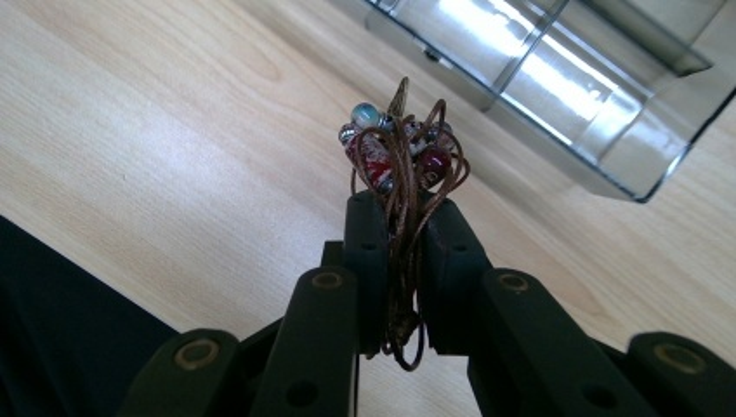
<question>Distance of point (591, 304) from the lens? Answer in centimeters.</question>
<answer>18.4</answer>
<question>Which is nearest the camera out of point (408, 197) and point (19, 291)?</question>
<answer>point (408, 197)</answer>
<question>what is distance of point (155, 225) to the camera
Answer in centimeters.</question>
<answer>18.6</answer>
<question>Need depth of point (73, 238) from the camera. Answer in centimeters.</question>
<answer>18.9</answer>
